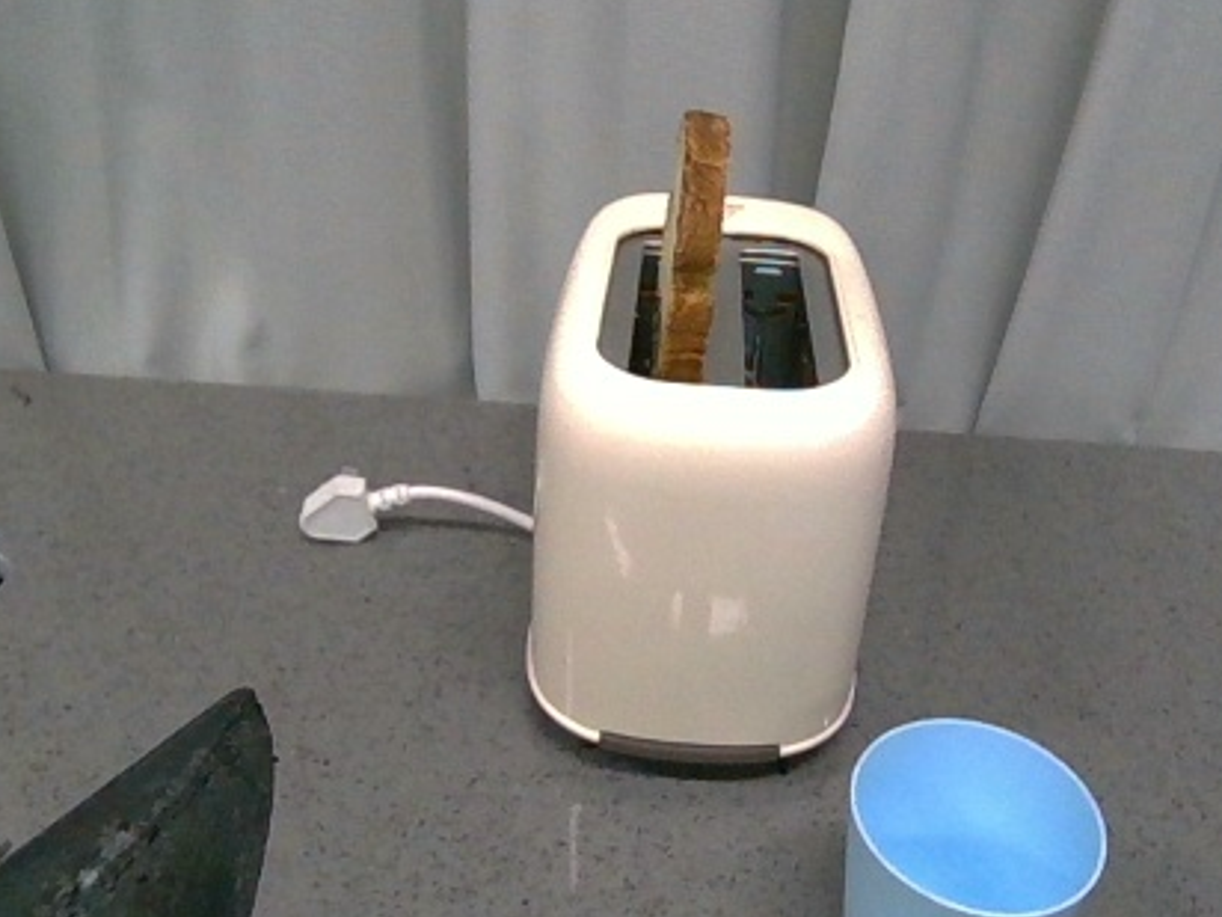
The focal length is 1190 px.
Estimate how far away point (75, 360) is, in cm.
74.7
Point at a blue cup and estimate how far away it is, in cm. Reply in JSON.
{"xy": [977, 835], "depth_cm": 40.3}
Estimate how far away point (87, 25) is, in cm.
62.8
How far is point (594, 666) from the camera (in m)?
0.45
